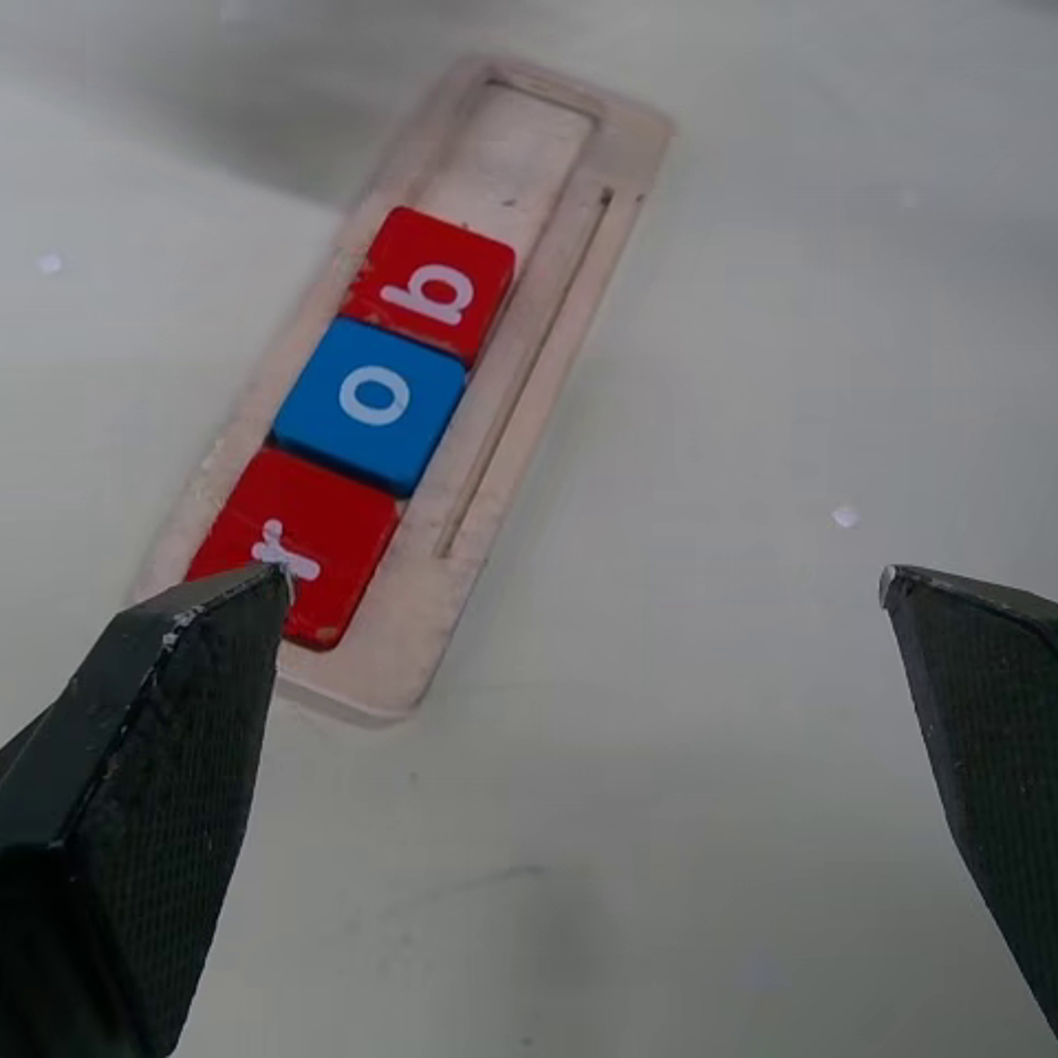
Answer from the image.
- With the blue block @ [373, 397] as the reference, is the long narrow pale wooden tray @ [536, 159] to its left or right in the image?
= right
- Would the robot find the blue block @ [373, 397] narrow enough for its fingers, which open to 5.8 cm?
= Yep
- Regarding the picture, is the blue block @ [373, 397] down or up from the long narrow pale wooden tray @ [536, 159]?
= down
